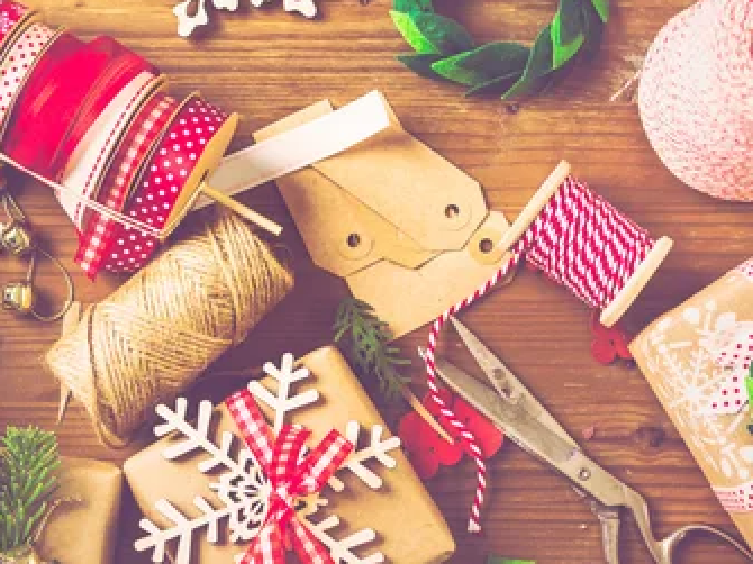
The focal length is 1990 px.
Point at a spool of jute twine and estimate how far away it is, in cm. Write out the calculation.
Pixel: (169, 324)
Endpoints: (79, 401), (266, 243)
Size in pixels = sqrt((266 - 79)^2 + (401 - 243)^2) = 245 px
Actual size ≈ 8.8 cm
Distance = focal length * actual size / size in pixels = 1990 * 8.8 / 245 = 71.5 cm
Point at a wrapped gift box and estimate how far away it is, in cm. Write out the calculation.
Pixel: (234, 506)
Endpoints: (142, 511), (434, 504)
Size in pixels = sqrt((434 - 142)^2 + (511 - 504)^2) = 292 px
Actual size ≈ 10.7 cm
Distance = focal length * actual size / size in pixels = 1990 * 10.7 / 292 = 72.9 cm
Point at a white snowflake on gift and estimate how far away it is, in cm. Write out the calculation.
Pixel: (252, 490)
Endpoints: (142, 517), (383, 484)
Size in pixels = sqrt((383 - 142)^2 + (517 - 484)^2) = 243 px
Actual size ≈ 8.8 cm
Distance = focal length * actual size / size in pixels = 1990 * 8.8 / 243 = 72.1 cm
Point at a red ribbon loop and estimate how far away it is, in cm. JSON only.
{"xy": [286, 506], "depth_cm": 71.6}
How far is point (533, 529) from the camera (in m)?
0.756
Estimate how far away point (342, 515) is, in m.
0.728
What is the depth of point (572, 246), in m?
0.730
